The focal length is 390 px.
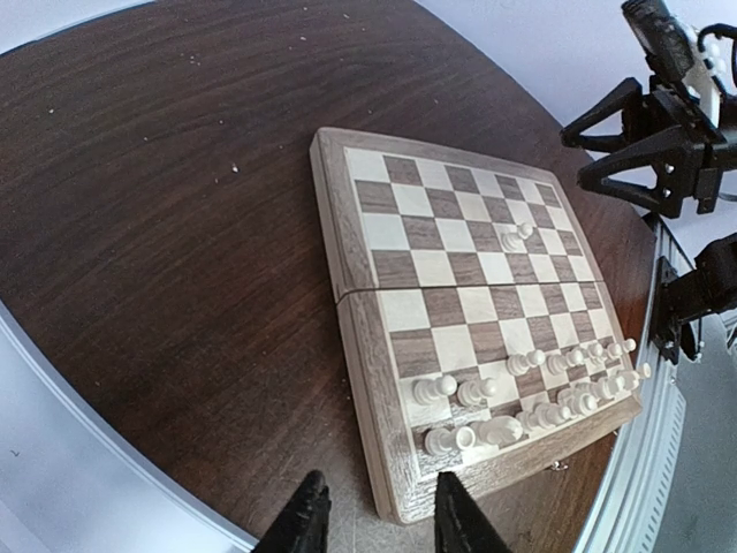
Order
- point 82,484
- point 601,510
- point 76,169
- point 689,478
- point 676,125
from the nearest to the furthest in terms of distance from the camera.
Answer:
point 82,484
point 676,125
point 76,169
point 601,510
point 689,478

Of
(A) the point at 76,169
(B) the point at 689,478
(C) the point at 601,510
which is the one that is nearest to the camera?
(A) the point at 76,169

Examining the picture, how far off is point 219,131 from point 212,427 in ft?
0.733

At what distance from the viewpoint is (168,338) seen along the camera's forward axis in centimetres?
20.4

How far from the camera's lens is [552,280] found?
0.325 meters

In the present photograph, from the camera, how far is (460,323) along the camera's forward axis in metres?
0.262

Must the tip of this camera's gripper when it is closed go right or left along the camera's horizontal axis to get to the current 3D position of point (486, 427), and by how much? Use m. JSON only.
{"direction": "right", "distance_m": 0.063}

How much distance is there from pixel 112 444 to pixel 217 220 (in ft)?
0.518

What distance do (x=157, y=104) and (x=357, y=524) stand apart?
34.8cm

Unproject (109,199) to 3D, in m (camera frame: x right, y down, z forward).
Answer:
(-0.185, -0.061, 0.218)

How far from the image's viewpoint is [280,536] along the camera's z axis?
6.3 centimetres

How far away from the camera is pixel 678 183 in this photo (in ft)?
0.635

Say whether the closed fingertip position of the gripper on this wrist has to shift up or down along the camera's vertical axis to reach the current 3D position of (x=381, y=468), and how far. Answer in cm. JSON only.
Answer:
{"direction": "down", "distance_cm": 4.8}

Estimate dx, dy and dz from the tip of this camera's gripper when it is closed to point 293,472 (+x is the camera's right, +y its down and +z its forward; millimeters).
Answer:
(-50, 53, 108)

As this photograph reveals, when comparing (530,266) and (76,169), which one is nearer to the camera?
(76,169)

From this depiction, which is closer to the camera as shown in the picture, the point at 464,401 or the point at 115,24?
the point at 464,401

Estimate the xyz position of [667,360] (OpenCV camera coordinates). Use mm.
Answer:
(383, 95, 411)

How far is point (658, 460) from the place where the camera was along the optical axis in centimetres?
33.0

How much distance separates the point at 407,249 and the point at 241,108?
191 millimetres

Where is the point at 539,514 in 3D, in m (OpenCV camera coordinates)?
(0.126, 0.177, 0.251)

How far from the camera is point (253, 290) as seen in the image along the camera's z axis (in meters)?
0.238

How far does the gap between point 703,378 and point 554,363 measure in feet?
1.370

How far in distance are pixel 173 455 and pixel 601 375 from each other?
13.38 inches

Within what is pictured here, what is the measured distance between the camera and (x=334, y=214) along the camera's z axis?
25.9cm

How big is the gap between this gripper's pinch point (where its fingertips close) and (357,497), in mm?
137

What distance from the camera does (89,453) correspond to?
0.512 ft

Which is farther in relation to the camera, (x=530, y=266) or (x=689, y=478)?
(x=689, y=478)
